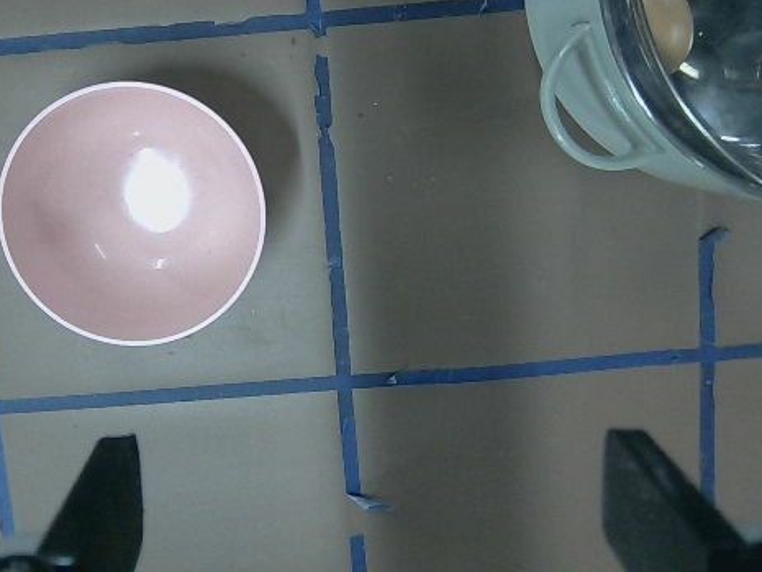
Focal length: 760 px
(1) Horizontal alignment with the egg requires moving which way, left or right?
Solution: Right
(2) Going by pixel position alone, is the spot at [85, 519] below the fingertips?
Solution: Yes
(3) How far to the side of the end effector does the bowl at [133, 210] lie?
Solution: 12.6 centimeters to the left
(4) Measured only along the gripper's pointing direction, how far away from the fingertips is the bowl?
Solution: 32.4 centimeters
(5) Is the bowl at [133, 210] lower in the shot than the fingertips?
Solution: No
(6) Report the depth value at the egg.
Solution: 38.5 centimeters
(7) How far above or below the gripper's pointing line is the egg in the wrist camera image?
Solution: 11.6 centimeters up
